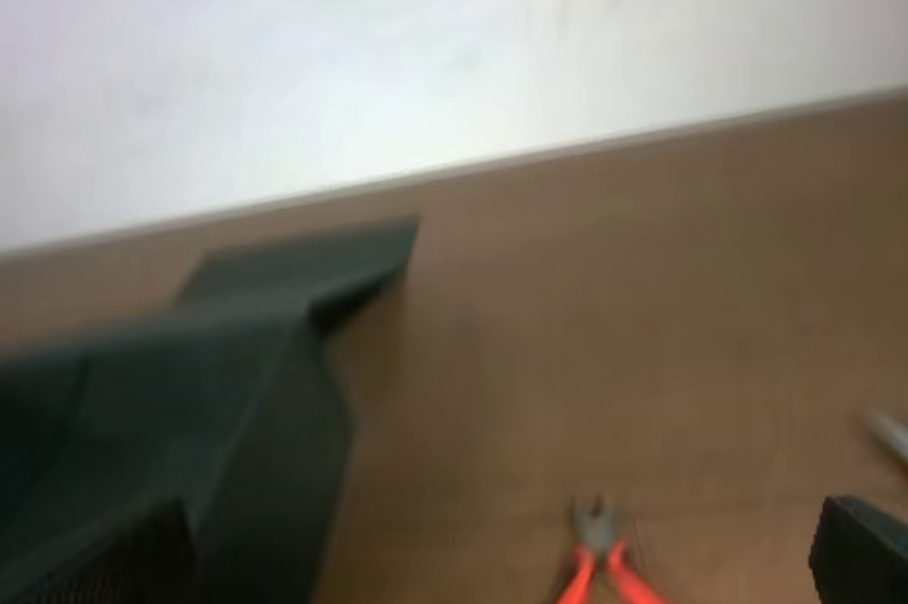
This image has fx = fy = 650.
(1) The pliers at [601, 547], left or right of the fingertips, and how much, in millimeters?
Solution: right by 41 mm
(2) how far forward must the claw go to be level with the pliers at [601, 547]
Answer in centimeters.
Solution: about 12.8 cm
